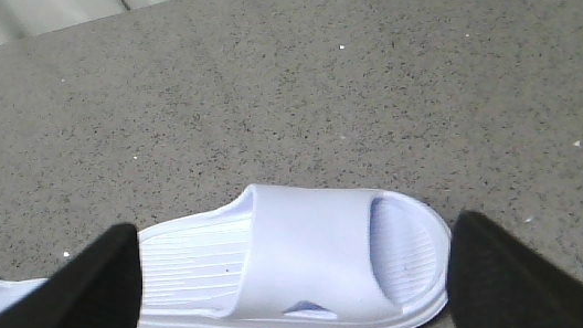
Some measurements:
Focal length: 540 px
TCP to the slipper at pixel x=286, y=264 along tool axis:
17.0 centimetres
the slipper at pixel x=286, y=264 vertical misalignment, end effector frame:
down 12.7 centimetres
